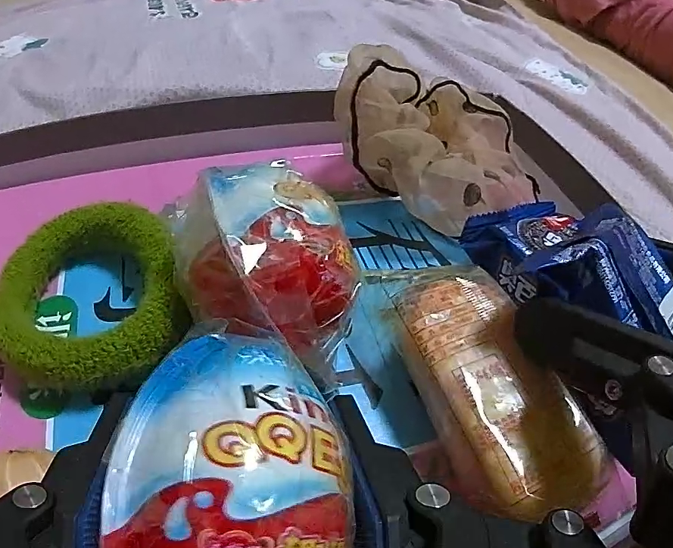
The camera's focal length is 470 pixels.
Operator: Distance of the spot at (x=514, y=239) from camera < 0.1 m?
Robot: No
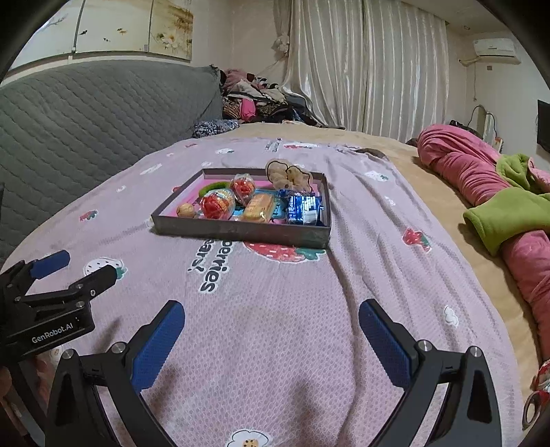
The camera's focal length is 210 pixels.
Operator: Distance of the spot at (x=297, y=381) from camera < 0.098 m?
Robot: No
